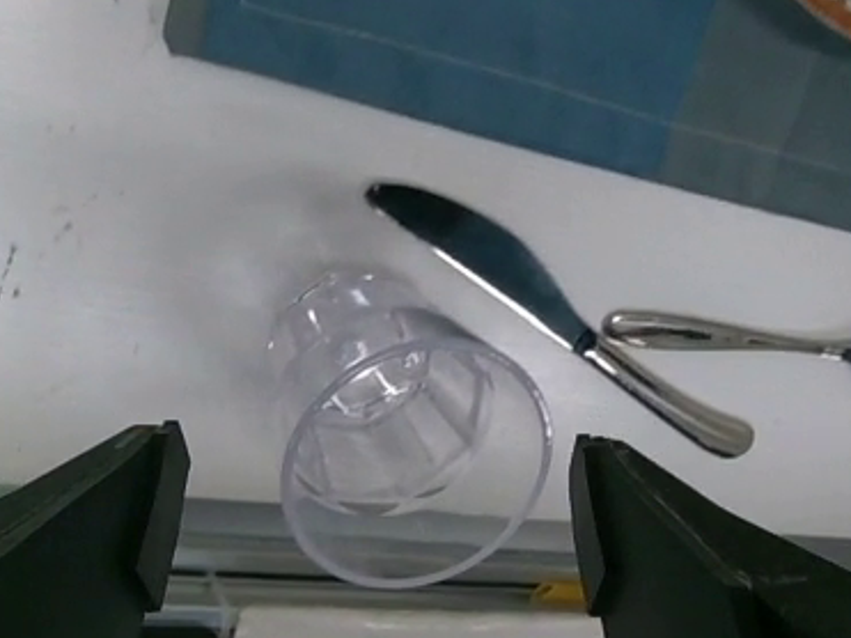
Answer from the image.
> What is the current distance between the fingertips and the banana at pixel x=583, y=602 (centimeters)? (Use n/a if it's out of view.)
n/a
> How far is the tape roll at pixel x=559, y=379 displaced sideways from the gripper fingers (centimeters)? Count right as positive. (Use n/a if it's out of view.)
n/a
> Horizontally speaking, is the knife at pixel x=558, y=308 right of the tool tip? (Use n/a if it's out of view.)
yes
